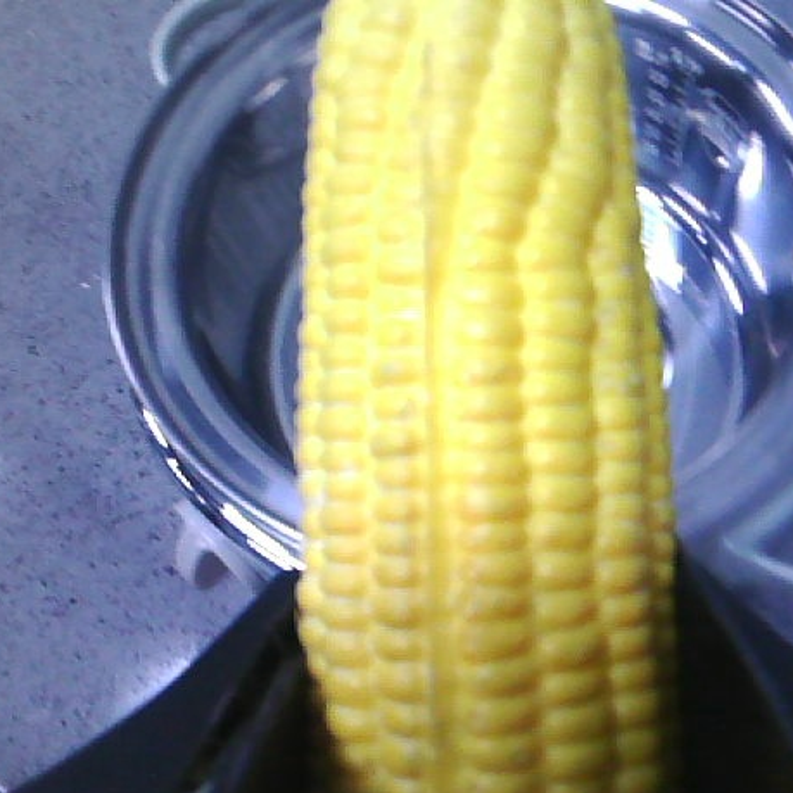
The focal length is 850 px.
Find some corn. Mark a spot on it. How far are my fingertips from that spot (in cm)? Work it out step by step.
Where the fingertips would meet: pixel (493, 627), depth ≈ 11.7 cm
Corn: pixel (482, 444), depth ≈ 8.6 cm
Forward = object depth - fingertip depth = 8.6 - 11.7 = -3.1 cm
Right of the fingertips ≈ -0.2 cm
Down from the fingertips ≈ -2.7 cm
Distance = sqrt(forward^2 + right^2 + down^2) = sqrt((-3.1)^2 + (-0.2)^2 + (-2.7)^2) = 4.1 cm
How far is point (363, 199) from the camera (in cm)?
9.4
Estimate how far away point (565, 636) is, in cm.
8.5
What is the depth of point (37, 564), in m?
0.364
